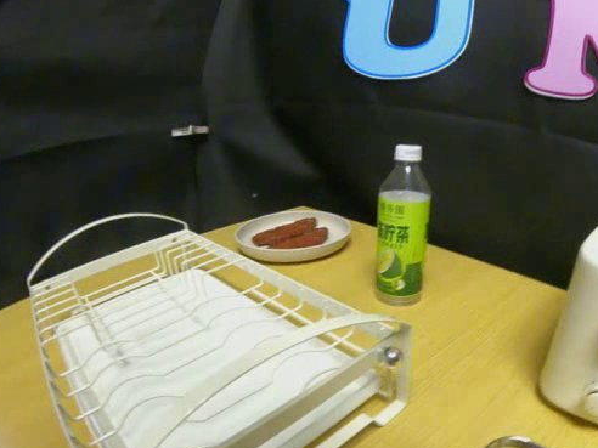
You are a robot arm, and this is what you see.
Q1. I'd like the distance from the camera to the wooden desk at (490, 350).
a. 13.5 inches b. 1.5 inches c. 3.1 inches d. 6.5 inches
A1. a

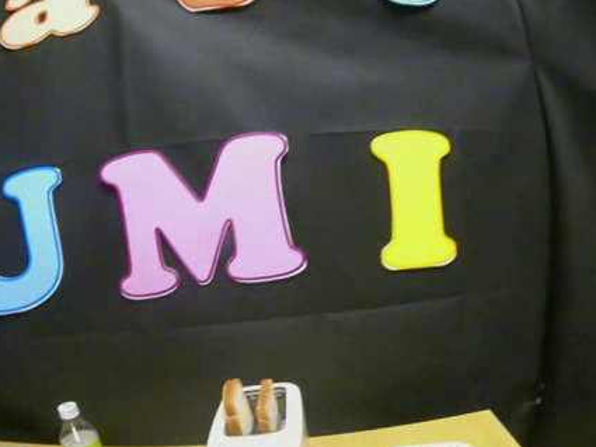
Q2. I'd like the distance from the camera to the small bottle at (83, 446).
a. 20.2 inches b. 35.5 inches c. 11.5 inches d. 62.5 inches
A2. a

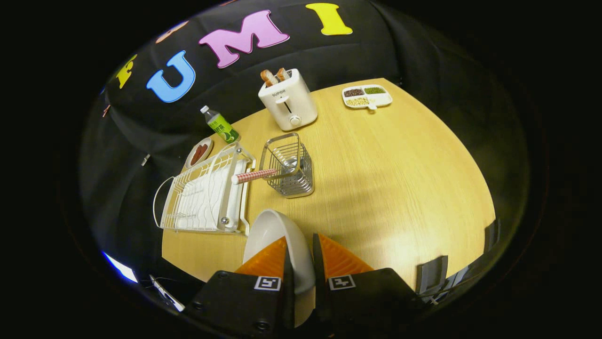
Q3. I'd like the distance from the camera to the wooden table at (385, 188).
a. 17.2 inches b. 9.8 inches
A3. b

